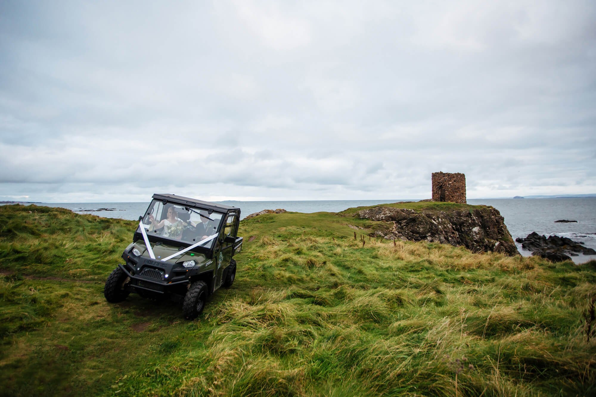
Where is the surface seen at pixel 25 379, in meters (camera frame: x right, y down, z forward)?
(-3.29, 2.18, 3.47)

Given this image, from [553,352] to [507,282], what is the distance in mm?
5903

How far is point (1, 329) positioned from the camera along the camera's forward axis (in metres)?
4.40

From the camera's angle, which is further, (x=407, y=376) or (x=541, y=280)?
(x=541, y=280)

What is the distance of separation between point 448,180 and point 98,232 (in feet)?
143

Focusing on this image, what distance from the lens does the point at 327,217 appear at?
30.7 metres

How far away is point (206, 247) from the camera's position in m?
6.55

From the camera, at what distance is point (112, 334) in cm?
504

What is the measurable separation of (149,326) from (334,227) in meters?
19.2

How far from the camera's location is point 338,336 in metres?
4.65

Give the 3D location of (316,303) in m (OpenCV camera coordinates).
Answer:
(0.45, 2.56, 7.02)

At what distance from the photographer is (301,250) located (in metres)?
13.4

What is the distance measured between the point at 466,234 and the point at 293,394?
33.8 meters

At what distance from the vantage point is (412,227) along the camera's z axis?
2838 cm

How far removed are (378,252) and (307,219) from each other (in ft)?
43.0

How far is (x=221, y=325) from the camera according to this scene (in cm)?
528

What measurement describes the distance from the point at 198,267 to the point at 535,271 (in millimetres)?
11919

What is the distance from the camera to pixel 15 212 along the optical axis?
16594mm

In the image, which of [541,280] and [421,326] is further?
[541,280]

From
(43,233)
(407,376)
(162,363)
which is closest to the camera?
(407,376)

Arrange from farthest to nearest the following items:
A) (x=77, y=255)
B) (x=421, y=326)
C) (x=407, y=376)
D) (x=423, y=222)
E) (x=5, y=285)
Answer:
1. (x=423, y=222)
2. (x=77, y=255)
3. (x=5, y=285)
4. (x=421, y=326)
5. (x=407, y=376)

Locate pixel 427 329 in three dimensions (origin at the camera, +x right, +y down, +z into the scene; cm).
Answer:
(220, 223, 491)

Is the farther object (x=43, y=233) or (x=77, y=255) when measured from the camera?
(x=43, y=233)
